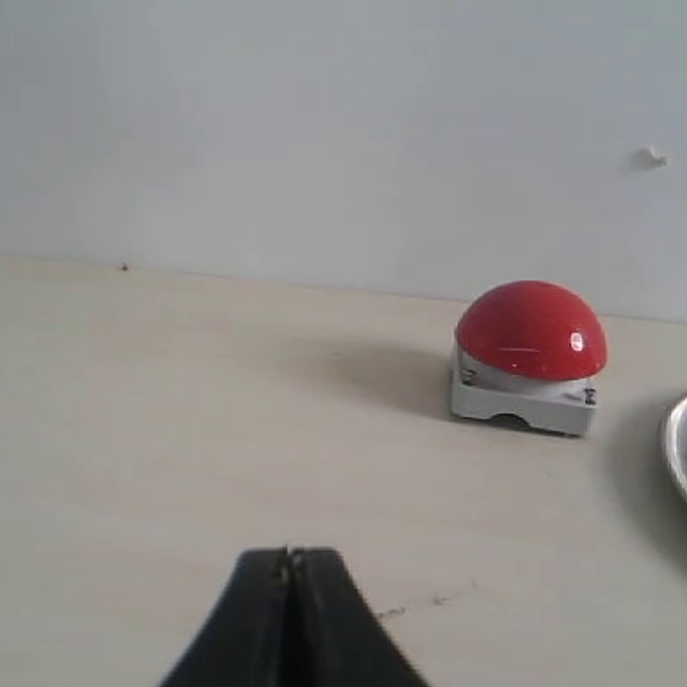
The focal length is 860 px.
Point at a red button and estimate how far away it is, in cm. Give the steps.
Pixel: (530, 328)
Edge pixels: (456, 330), (602, 330)
Size in pixels = 602 − 456 = 146 px
Real size ≈ 8.6 cm
Distance = focal length × real size / size in pixels = 860 × 8.6 / 146 = 50.7 cm
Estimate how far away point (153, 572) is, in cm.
41.7
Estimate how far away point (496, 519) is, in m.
0.455
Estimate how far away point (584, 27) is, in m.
0.621
